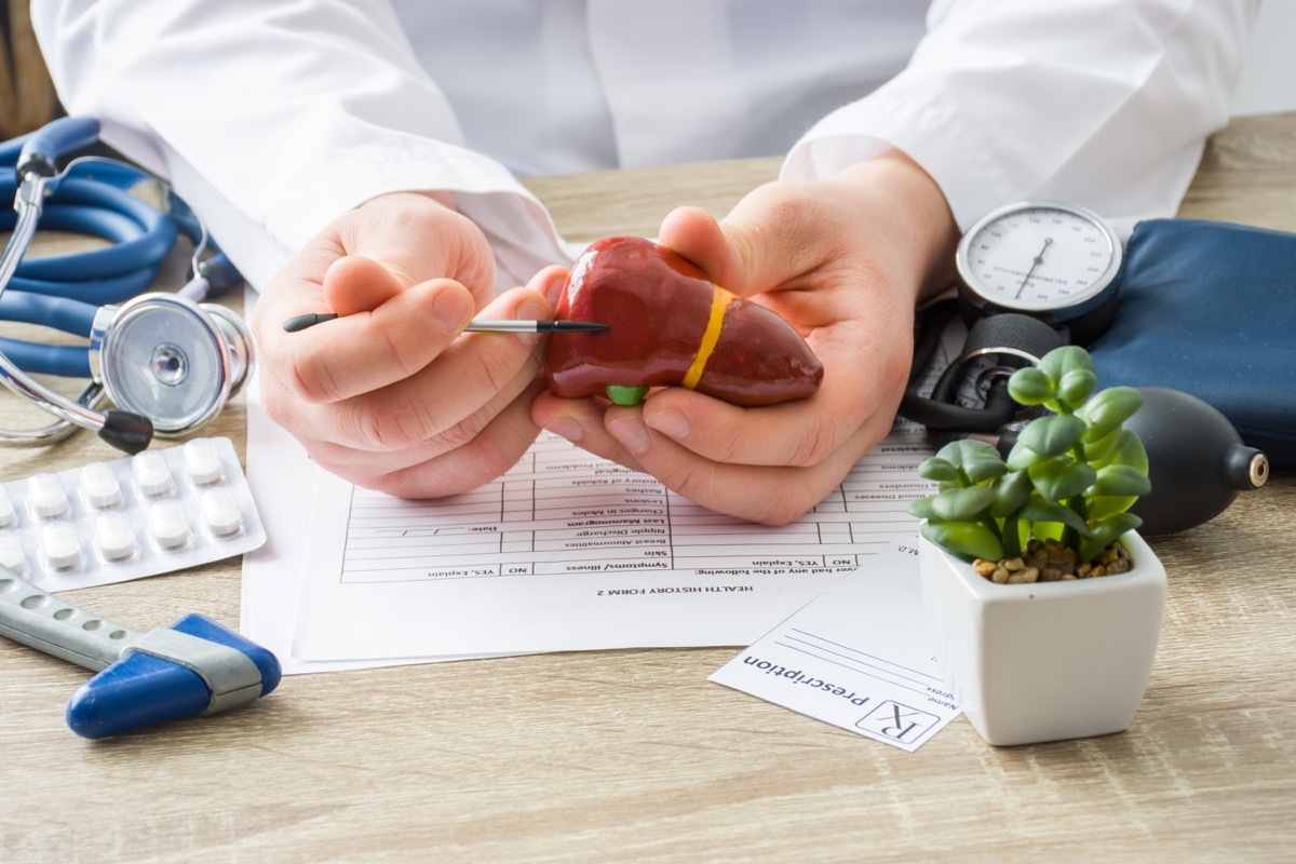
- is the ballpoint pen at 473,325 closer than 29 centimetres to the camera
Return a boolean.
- false
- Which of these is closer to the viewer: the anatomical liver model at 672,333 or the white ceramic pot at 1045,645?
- the white ceramic pot
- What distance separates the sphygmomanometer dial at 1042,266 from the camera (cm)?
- 78 centimetres
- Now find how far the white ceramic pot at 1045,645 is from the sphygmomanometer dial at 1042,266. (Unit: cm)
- 26 centimetres
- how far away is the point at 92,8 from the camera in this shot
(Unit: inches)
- 37 inches
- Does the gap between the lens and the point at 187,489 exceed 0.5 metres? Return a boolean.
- true
